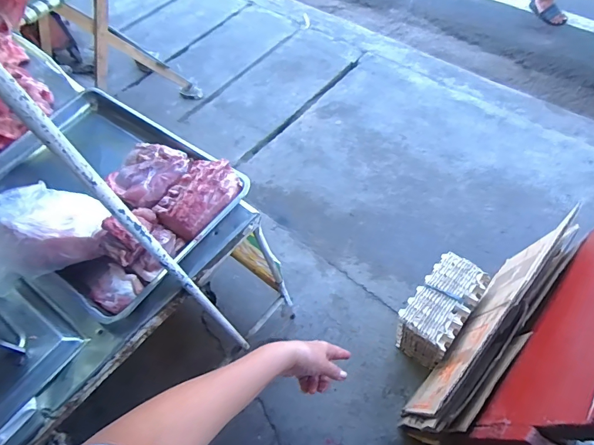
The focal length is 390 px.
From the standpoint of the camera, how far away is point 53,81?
1179mm

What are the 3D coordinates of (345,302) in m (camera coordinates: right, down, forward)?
(0.192, 0.312, 1.480)

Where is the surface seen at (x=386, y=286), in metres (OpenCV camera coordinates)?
(0.353, 0.252, 1.477)

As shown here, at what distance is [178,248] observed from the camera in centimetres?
80.3

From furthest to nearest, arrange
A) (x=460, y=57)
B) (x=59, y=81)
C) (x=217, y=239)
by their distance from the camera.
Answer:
(x=460, y=57) → (x=59, y=81) → (x=217, y=239)

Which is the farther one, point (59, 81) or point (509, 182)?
point (509, 182)

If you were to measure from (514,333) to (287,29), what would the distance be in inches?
87.73

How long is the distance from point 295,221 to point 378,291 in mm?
480

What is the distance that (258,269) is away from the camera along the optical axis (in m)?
1.294

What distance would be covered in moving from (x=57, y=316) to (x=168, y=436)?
50.5 centimetres

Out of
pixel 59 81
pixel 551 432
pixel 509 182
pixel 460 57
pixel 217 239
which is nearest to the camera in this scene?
pixel 551 432

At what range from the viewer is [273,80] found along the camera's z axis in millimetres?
2227

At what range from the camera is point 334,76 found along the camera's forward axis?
2.203m

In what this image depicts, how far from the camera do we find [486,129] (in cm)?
184.3

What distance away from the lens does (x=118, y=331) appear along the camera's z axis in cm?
76.3

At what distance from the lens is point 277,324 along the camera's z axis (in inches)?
55.31

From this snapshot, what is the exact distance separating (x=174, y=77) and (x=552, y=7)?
2.209 m

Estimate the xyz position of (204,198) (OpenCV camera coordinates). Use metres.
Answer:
(-0.182, -0.047, 0.802)

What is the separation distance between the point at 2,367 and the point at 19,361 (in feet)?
0.130

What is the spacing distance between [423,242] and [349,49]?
4.332 ft

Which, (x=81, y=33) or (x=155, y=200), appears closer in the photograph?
(x=155, y=200)

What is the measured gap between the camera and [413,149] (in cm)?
178.8
